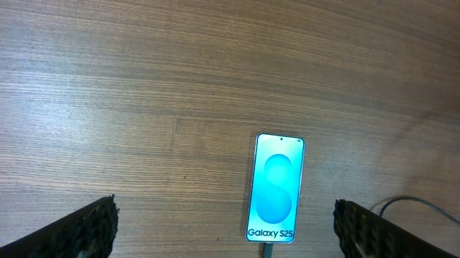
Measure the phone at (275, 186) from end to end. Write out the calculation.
Actual span: about 14.4 cm
Endpoints: (269, 241), (281, 135)
Span in the image = sqrt((281 - 269)^2 + (241 - 135)^2) = 107 px
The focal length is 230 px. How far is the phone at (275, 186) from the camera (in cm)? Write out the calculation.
Depth = focal length * actual span / span in the image = 230 * 14.4 / 107 = 31.0 cm
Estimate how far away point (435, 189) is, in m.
0.383
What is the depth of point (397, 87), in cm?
37.2
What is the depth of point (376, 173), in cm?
35.9
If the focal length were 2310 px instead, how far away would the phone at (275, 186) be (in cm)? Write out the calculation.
Depth = focal length * actual span / span in the image = 2310 * 14.4 / 107 = 310.9 cm
